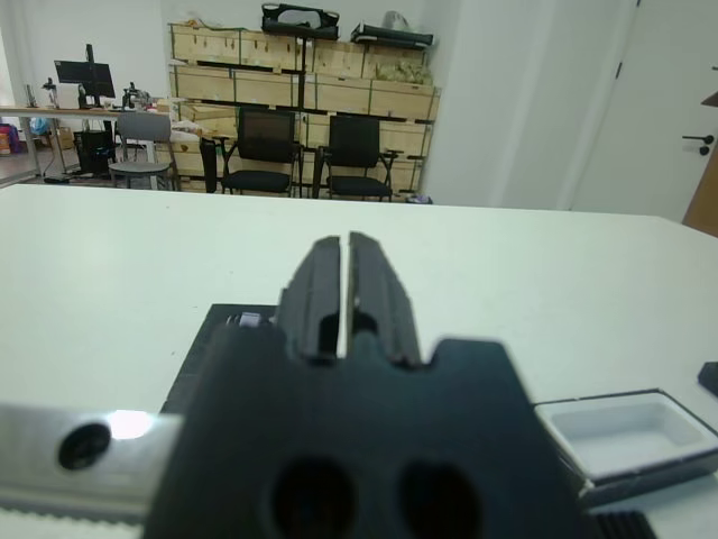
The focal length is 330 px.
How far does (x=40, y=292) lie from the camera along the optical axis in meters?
0.30

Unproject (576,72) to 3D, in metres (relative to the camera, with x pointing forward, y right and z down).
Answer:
(2.397, 1.741, -1.460)

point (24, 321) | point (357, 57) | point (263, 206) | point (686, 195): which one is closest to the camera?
point (24, 321)

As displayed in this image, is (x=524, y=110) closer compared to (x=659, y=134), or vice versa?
(x=659, y=134)

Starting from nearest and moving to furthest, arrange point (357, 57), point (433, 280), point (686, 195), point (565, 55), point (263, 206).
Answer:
point (433, 280) < point (263, 206) < point (686, 195) < point (565, 55) < point (357, 57)

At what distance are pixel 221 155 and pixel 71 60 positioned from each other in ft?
7.25

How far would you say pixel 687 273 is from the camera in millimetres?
484

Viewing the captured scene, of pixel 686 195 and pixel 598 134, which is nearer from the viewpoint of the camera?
pixel 686 195

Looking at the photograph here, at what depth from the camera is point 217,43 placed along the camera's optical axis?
2681 mm

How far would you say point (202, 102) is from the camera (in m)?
2.75

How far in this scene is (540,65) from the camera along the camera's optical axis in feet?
7.92

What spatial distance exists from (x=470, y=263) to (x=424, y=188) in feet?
8.44

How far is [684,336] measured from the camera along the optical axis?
320mm

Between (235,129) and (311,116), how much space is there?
63.3cm

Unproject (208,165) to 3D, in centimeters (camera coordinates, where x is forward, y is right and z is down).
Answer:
(233.0, -92.2, -74.3)

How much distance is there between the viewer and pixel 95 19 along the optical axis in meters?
3.03

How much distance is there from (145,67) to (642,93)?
161.20 inches

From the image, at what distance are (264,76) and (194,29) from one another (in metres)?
0.67

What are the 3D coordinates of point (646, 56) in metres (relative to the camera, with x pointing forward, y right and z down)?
(2.118, 2.053, -1.431)

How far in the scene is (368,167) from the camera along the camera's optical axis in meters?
2.65

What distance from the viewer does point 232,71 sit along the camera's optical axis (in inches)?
106.62

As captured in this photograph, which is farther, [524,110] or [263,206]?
[524,110]

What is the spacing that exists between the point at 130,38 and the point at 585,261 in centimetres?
411.0
